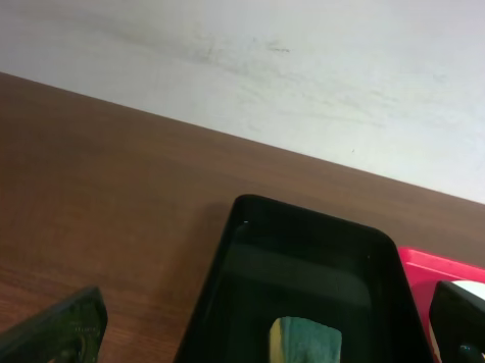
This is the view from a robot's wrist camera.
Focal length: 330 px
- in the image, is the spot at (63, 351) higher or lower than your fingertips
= lower
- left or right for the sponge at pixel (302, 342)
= right
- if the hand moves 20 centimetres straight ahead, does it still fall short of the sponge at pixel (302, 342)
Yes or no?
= no
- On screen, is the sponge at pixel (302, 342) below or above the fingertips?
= below
